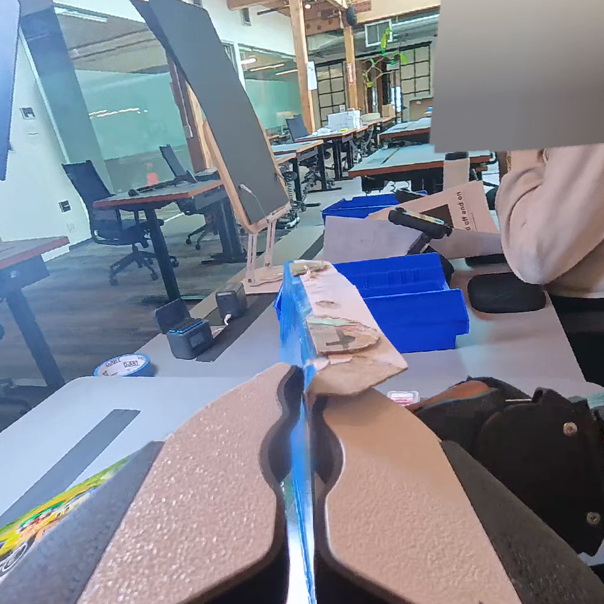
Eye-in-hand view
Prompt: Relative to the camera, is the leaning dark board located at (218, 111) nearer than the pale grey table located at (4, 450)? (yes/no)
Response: no

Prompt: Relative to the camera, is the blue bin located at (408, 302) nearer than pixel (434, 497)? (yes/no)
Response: no

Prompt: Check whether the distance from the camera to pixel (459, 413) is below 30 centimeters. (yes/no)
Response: yes

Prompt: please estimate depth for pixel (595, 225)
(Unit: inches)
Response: ~33.4 inches

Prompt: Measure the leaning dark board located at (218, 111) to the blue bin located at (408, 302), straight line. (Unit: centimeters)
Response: ~63.4 centimeters

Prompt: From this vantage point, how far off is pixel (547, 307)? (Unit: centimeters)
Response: ~82.8 centimeters

